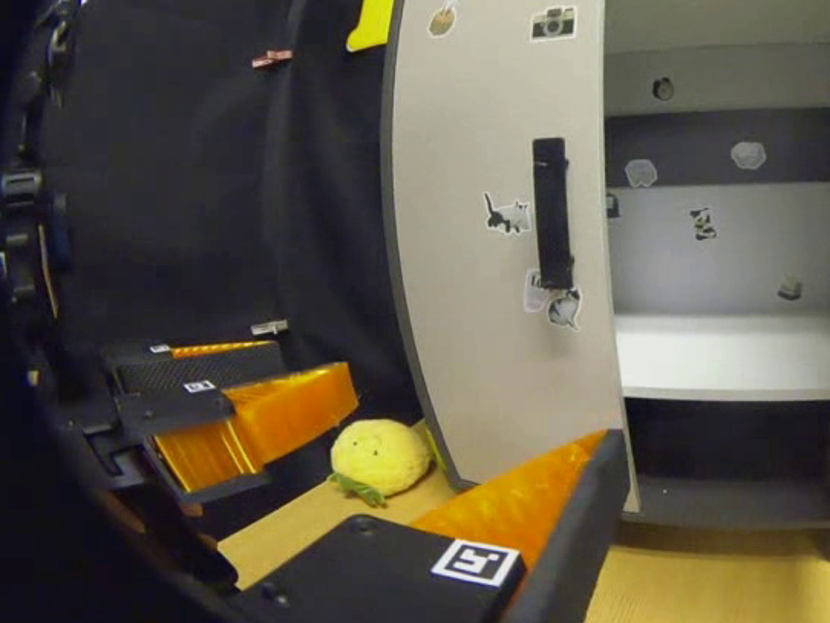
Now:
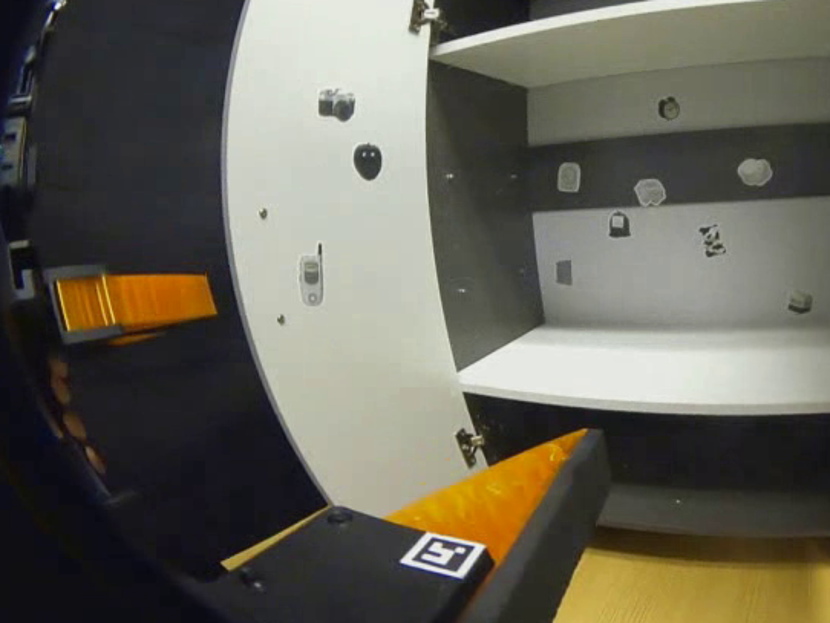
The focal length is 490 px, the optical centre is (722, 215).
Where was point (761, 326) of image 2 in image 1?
[752, 312]
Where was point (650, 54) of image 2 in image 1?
[648, 33]
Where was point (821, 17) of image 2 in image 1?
[824, 0]
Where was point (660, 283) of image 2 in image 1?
[648, 267]
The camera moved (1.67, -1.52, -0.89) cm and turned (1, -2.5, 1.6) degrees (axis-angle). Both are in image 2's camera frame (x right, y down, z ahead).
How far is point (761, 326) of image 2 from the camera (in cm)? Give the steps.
Same point in image 1: (752, 312)
Lens distortion: too large to triangulate
Depth by eye ≈ 69.3 cm
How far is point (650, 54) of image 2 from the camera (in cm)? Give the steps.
Same point in image 1: (648, 33)
Lens distortion: too large to triangulate
Depth by eye ≈ 60.9 cm
